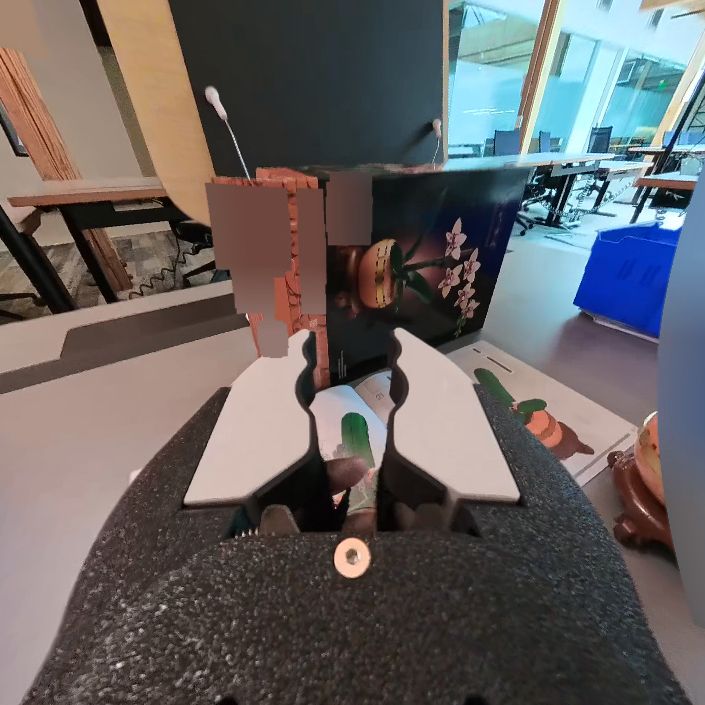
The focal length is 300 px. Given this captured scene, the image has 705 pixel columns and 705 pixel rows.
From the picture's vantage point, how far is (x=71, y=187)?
1.335 m

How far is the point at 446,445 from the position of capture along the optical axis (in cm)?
7.4

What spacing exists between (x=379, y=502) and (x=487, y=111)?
619.3 centimetres

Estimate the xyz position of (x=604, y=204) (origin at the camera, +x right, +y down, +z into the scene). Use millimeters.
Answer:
(3549, -2086, 4164)

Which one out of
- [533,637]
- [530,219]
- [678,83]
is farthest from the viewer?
[678,83]

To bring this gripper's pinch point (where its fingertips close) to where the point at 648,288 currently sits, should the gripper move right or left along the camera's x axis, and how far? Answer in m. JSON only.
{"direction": "right", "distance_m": 0.345}

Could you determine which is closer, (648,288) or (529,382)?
(529,382)

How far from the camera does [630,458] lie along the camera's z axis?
209 mm

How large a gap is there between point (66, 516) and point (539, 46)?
208.01 inches

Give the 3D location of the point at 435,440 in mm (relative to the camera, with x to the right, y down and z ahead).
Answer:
(21, 22, 75)

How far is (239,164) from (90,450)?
28.0cm

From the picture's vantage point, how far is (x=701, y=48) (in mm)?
4115

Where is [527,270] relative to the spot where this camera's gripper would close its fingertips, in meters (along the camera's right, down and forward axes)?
(0.354, -0.157, 0.453)

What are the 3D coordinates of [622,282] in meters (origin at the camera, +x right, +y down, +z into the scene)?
(0.330, -0.086, 0.361)

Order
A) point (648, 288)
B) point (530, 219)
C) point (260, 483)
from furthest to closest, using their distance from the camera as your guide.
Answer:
point (530, 219) → point (648, 288) → point (260, 483)

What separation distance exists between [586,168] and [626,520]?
4.170m

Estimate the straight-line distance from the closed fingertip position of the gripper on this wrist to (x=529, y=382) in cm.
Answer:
25.7

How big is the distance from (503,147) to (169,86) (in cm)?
413.2

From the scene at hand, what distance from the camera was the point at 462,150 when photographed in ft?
16.341

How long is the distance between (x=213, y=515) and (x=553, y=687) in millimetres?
59

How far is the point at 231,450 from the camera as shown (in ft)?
0.240

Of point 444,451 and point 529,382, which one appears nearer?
point 444,451

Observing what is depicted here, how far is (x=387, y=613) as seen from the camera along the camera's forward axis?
0.044m

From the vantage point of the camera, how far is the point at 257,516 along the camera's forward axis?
64 mm

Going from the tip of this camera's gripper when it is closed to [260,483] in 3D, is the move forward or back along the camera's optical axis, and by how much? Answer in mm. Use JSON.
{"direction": "back", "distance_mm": 78}

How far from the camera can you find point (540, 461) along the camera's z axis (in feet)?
0.227

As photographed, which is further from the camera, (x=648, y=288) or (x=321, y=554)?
(x=648, y=288)
